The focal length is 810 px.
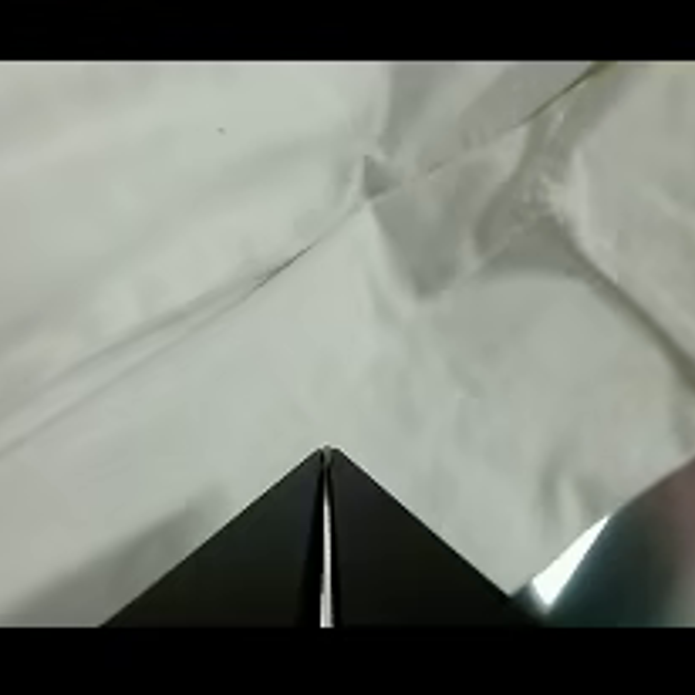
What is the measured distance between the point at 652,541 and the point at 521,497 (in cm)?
9.8

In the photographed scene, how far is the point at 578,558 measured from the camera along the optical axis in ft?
1.091

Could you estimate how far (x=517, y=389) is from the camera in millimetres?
318

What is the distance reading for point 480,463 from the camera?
0.298 meters

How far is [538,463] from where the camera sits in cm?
32.2

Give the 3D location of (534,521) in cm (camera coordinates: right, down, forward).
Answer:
(7.3, 6.8, 31.6)

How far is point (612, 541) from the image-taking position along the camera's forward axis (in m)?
0.350

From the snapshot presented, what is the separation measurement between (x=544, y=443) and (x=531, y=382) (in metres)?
0.025

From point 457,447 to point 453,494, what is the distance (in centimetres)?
1.7

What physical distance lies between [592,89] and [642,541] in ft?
0.664

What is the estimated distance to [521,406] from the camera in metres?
0.318

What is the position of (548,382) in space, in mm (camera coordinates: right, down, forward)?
(81, 14, 332)

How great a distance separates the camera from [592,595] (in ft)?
1.101

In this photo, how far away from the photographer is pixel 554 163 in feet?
1.102

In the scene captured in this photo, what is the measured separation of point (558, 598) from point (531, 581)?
19 millimetres

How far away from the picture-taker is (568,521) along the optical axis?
0.331m

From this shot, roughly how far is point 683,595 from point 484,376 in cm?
16.9

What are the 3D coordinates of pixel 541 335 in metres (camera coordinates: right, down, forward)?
(0.078, -0.005, 0.330)
